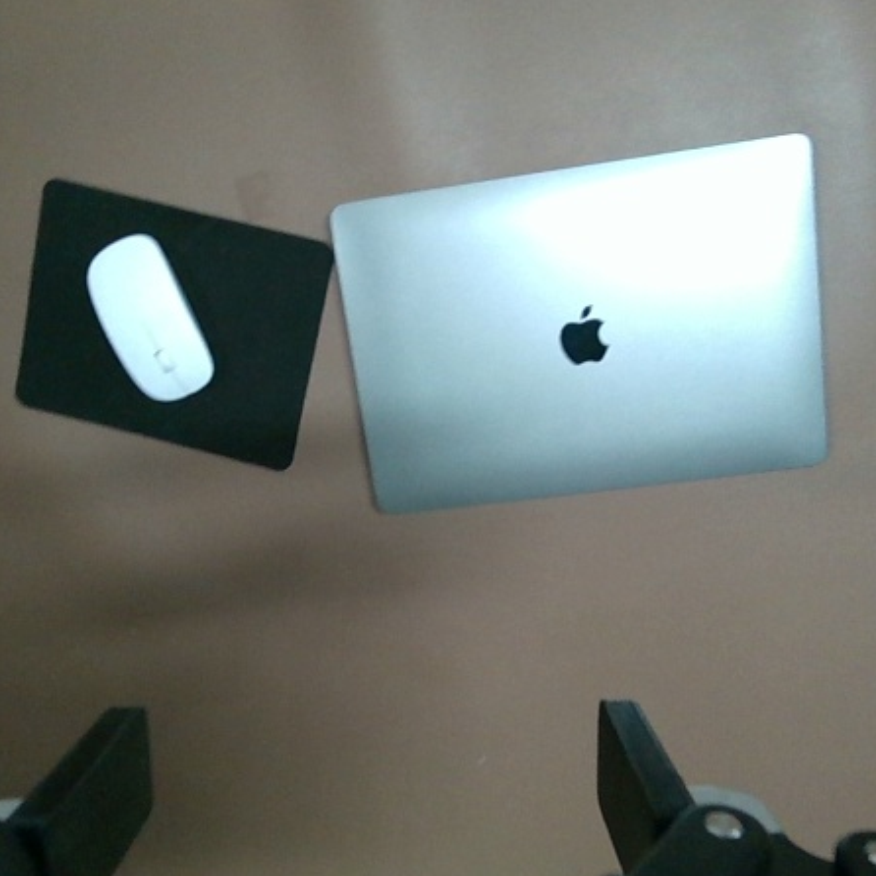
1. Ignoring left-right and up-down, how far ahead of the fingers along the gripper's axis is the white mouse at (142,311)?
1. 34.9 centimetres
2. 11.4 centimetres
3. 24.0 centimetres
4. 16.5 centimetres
1
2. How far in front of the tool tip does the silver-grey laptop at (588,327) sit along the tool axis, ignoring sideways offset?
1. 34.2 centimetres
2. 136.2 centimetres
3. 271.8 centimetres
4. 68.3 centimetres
1
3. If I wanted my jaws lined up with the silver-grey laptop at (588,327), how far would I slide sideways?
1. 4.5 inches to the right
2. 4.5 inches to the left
1
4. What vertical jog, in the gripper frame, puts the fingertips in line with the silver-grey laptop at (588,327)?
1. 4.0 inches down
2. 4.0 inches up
2
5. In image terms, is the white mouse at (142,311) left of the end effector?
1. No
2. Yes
2
